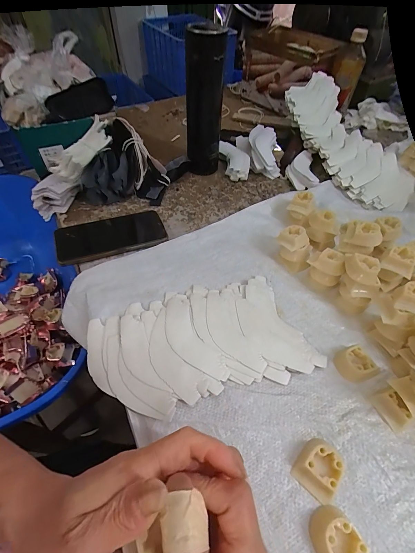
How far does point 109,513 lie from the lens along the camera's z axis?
0.454 ft

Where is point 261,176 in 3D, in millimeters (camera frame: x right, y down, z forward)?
(115, -212, 581)

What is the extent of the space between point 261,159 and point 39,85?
419 millimetres

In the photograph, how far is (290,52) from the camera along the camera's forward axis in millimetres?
718

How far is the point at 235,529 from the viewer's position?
0.458ft

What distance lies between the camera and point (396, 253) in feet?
1.177

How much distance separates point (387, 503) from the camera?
24.3cm

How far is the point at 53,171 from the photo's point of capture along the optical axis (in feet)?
1.499

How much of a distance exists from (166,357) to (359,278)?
10.05 inches

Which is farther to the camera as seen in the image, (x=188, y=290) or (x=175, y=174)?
(x=175, y=174)

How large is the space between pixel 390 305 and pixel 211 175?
1.347 feet

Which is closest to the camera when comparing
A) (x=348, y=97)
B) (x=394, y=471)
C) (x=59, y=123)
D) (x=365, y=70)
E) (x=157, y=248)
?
(x=394, y=471)

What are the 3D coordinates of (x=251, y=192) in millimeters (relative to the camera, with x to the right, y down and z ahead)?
(86, -165, 540)

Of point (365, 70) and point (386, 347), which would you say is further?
point (365, 70)

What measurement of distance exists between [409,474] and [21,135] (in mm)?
702

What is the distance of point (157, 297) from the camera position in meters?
0.368

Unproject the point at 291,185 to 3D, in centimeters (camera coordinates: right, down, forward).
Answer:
(17.4, -18.9, 56.8)

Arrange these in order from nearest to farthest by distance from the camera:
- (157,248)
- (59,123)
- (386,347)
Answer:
(386,347), (157,248), (59,123)

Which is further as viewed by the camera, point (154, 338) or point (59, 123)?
point (59, 123)

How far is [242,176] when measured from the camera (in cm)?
55.1

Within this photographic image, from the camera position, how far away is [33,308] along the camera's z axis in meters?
0.495

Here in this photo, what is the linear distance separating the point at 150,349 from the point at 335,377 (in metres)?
0.213

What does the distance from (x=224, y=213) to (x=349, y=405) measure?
342 millimetres
